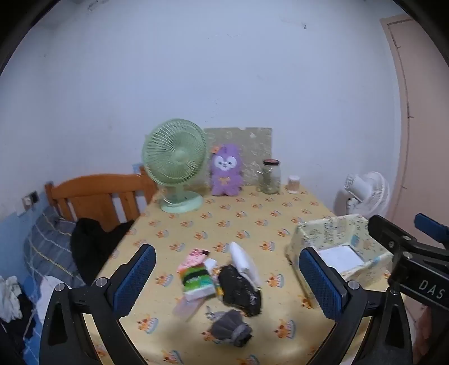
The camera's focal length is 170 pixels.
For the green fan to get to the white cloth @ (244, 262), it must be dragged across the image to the right.
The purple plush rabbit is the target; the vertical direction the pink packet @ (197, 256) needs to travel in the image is up.
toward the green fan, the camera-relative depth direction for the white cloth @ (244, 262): farther
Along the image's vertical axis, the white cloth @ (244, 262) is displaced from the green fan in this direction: down.
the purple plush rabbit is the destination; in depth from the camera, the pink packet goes farther
